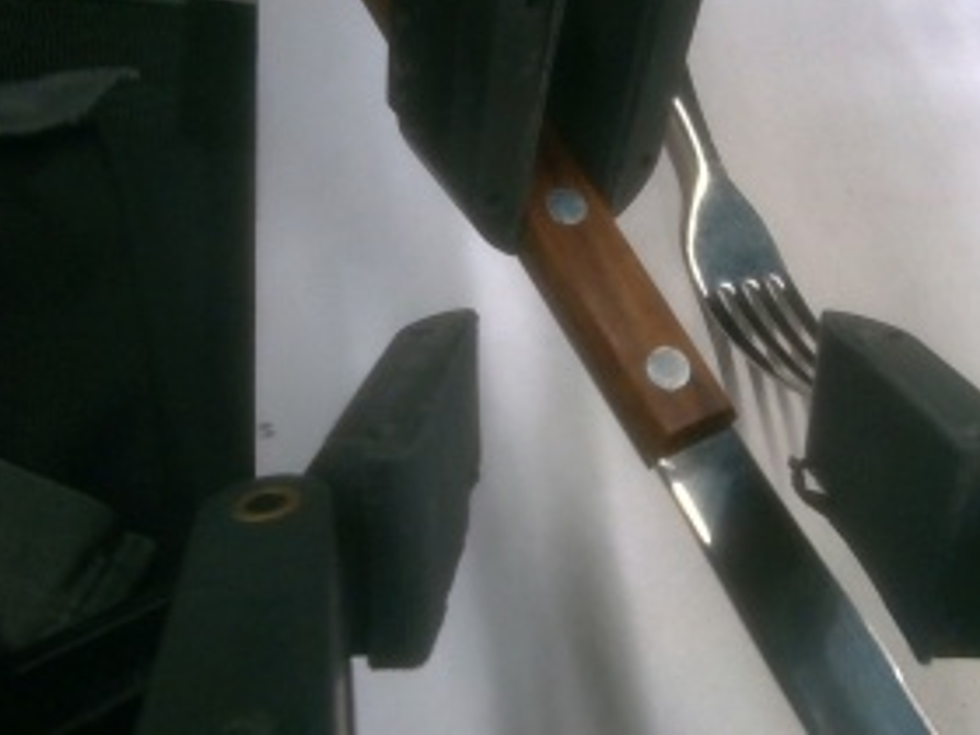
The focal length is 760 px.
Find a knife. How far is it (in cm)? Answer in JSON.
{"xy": [827, 659], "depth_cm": 8.4}
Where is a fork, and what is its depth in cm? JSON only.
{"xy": [754, 306], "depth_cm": 17.4}
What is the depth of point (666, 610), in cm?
14.5
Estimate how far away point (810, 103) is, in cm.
20.7
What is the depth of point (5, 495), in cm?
18.3
